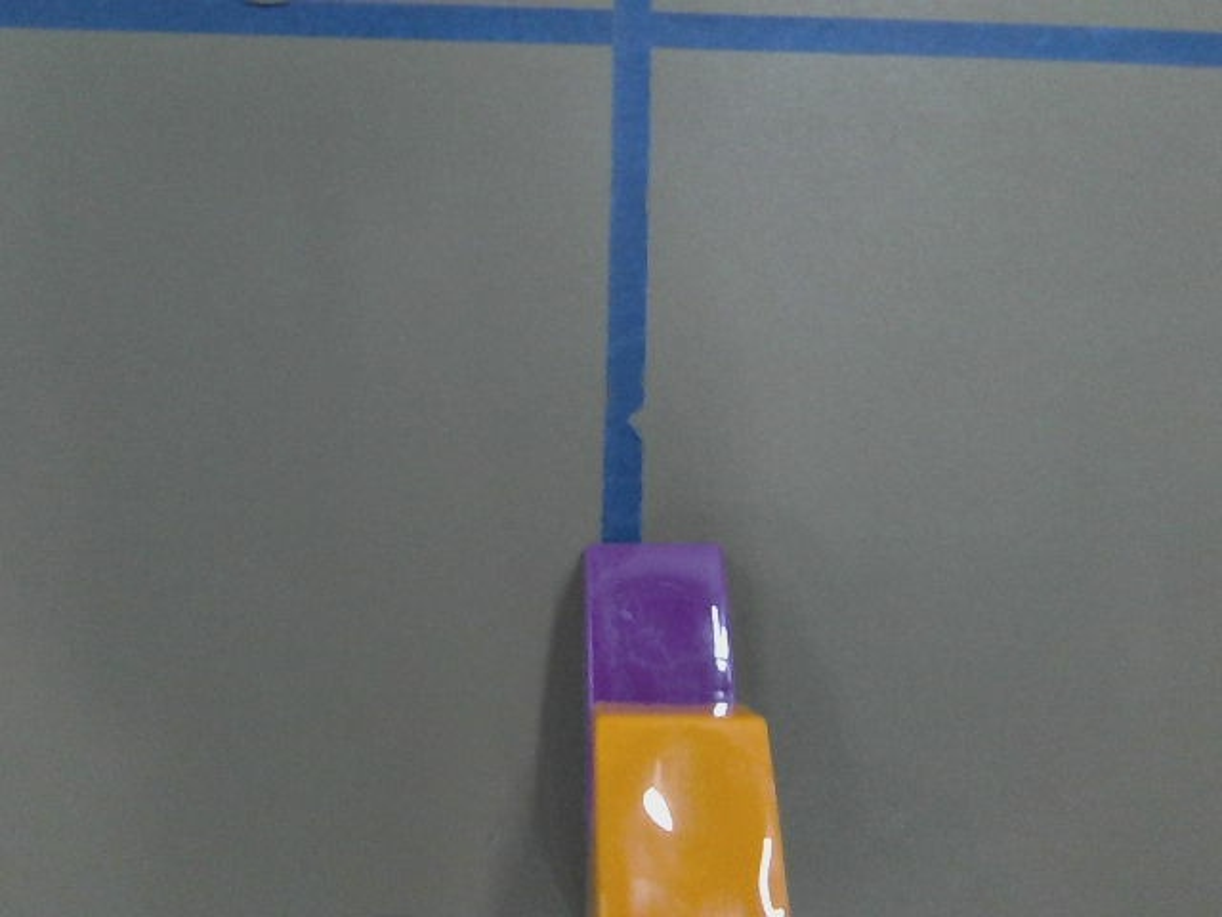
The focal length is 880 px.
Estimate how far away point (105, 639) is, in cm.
21.0
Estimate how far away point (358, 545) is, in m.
0.214
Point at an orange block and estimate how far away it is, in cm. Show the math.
Position in the image: (684, 826)
Edge pixels: (592, 811), (776, 811)
Size in the image = 776 - 592 = 184 px
Actual size ~ 3.2 cm
Depth = focal length * actual size / size in the image = 880 * 3.2 / 184 = 15.3 cm
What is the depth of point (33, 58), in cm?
22.5
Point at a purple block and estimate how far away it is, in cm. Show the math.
Position in the image: (655, 597)
Edge pixels: (589, 626), (728, 622)
Size in the image = sqrt((728 - 589)**2 + (626 - 622)**2) = 139 px
Actual size ~ 3.0 cm
Depth = focal length * actual size / size in the image = 880 * 3.0 / 139 = 19.0 cm
